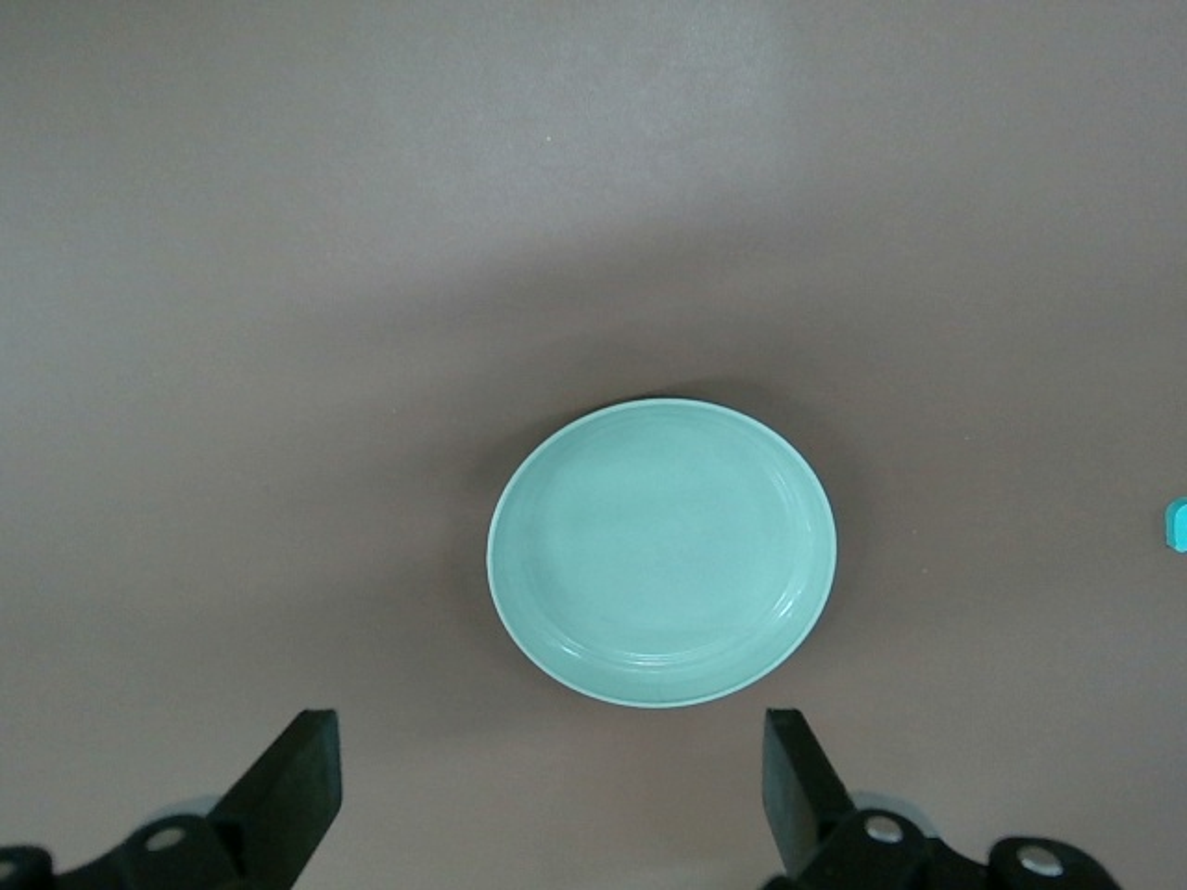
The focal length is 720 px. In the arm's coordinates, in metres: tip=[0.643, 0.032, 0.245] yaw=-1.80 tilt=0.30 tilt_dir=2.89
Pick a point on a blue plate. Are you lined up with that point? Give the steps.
Blue plate: at (661, 547)
Where the gripper would land: (582, 394)
Error right in the image ≈ 0.044 m
Error up in the image ≈ -0.093 m
Image right, in the arm's axes = (cos(yaw), sin(yaw)) = (cos(-1.80), sin(-1.80)) = (-0.227, -0.974)
Image up, in the arm's axes = (-sin(yaw), cos(yaw)) = (0.974, -0.227)
Move = error right × image right + error up × image up = 0.044 × (-0.227, -0.974) + (-0.093) × (0.974, -0.227) = (-0.101, -0.022) m
Target = tip + move = (0.643, 0.032) + (-0.101, -0.022) = (0.542, 0.010) m
Distance to move = √((-0.101)² + (-0.022)²) = 0.103 m
Lined up (within 0.02 m)? 0.103 ≥ 0.02, so no
